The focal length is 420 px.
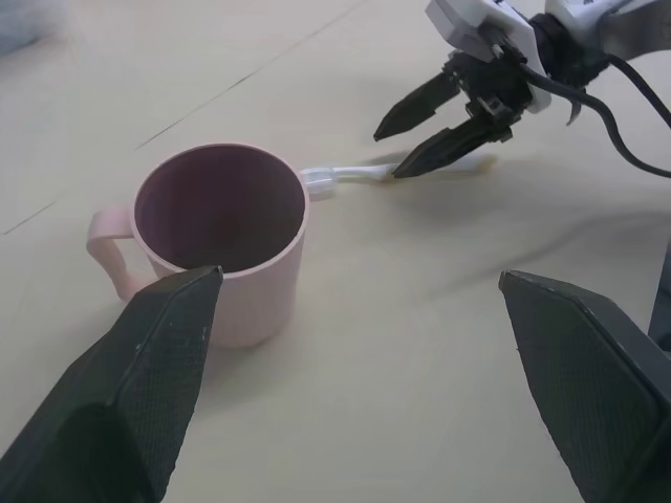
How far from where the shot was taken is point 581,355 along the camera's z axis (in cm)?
7.1

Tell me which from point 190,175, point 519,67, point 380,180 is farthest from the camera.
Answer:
point 380,180

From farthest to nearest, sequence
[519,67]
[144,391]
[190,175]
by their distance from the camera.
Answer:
[519,67], [190,175], [144,391]

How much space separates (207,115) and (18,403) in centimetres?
25.7

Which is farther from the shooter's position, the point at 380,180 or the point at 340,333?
the point at 380,180

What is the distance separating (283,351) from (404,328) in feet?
0.263

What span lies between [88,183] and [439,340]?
0.937 feet

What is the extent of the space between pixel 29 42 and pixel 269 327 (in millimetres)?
379

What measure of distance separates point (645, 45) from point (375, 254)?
22.8 cm

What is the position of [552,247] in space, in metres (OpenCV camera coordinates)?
(0.167, -0.004, 0.318)

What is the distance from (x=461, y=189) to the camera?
13.28 inches

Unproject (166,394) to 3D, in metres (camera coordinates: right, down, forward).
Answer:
(-0.028, 0.024, 0.069)

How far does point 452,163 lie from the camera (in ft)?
1.149

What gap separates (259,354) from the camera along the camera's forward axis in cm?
25.5

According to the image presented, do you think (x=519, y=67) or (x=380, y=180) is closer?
(x=519, y=67)

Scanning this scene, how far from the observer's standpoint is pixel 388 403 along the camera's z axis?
0.248m

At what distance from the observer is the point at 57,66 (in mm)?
385

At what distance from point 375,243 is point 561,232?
0.151 meters

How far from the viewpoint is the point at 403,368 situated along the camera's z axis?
0.851ft

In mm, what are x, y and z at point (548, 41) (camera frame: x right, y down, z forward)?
(144, -143, 276)

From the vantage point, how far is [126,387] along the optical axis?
0.058m

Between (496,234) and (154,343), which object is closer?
(154,343)

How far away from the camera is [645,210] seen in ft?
1.123
